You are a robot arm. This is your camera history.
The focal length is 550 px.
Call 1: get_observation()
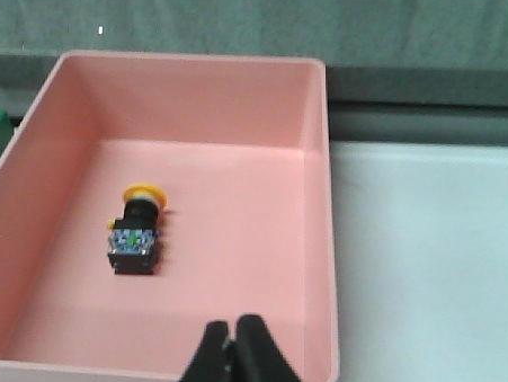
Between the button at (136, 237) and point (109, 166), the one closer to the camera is the button at (136, 237).
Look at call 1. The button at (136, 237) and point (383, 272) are 0.20 m apart.
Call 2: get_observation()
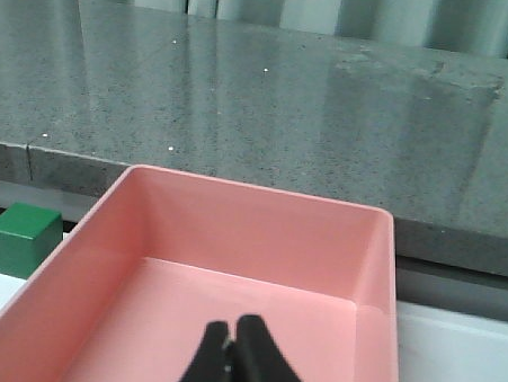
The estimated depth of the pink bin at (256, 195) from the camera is 0.49 m.
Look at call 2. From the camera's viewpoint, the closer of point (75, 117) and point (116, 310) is point (116, 310).
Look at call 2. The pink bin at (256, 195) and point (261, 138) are 0.14 m apart.
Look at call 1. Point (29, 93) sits 0.55 m from the camera.
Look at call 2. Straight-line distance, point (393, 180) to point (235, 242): 0.17 m.
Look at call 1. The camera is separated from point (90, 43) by 0.54 m.
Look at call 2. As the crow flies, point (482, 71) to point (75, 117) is 0.68 m.
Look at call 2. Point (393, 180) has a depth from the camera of 0.56 m.
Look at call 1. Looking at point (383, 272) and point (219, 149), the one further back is point (219, 149).
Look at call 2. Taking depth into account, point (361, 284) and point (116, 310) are 0.22 m apart.
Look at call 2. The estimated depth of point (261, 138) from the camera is 0.62 m.
